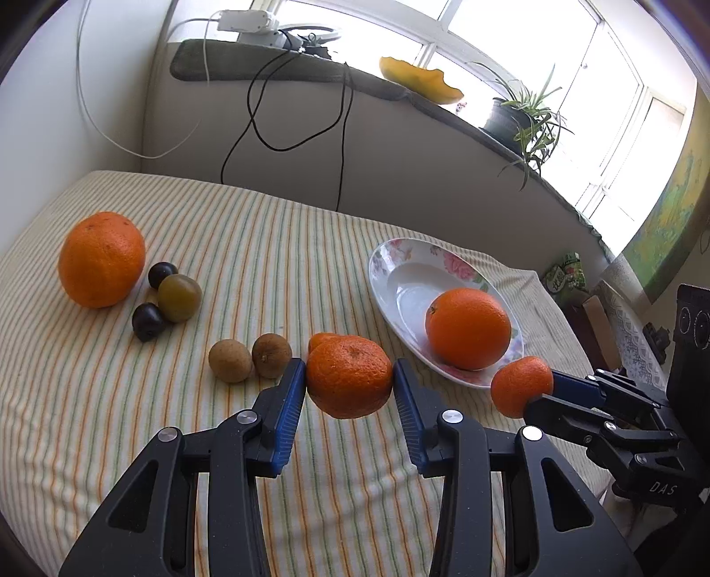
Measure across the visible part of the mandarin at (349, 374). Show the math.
True size: about 3.7 cm
Opposite edges: (345, 419), (353, 335)
Size in the image = sqrt((353 - 345)^2 + (419 - 335)^2) = 84 px
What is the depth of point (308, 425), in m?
0.146
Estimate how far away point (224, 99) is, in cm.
33.8
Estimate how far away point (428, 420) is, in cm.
7.7
